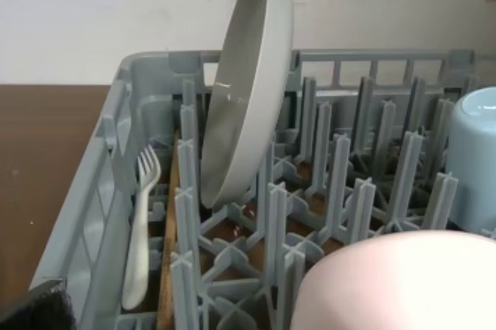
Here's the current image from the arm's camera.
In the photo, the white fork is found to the left of the gripper.
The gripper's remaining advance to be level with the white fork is 27.3 centimetres.
